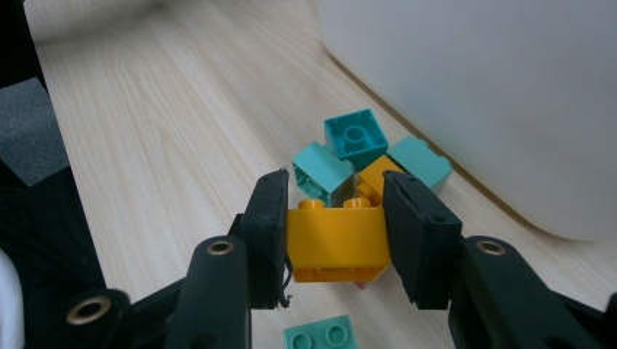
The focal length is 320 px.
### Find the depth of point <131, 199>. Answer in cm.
21.0

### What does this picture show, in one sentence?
It shows a black gripper grasping a yellow-orange toy brick over a light wood-grain surface scattered with teal bricks, next to a large white object.

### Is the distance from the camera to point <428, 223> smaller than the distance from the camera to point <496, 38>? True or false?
true

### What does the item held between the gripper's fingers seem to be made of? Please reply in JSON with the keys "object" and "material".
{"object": "yellow-orange toy brick", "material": "plastic"}

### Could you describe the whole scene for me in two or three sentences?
A black two-fingered gripper is holding a yellow-orange toy brick above a pale wood-grain surface. More bricks, mostly teal, lie on the surface just beyond and below it. A large, smooth white object with a rounded edge fills the upper right, and dark shapes and a patch of grey show at the left.

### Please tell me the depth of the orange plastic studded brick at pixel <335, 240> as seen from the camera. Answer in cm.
9.8

